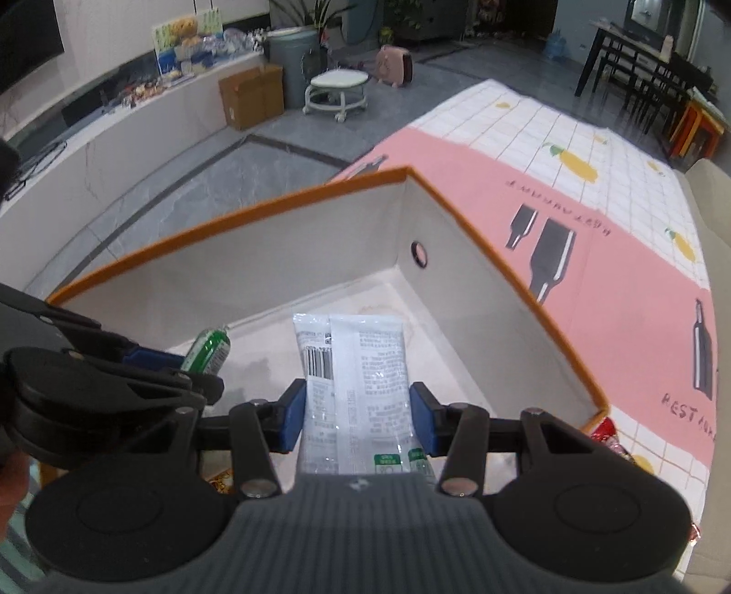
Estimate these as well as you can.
the spot at (399, 197) range from camera: 25.7 centimeters
the spot at (352, 460) camera range: 12.6 centimeters
depth at the spot at (188, 544): 3.9 centimeters
the spot at (458, 286) / the spot at (352, 460) distance: 15.6 centimeters
the spot at (575, 87) or the spot at (176, 167) nearer camera: The spot at (176, 167)
est. distance the spot at (176, 167) to the spot at (575, 87): 329.0 centimeters
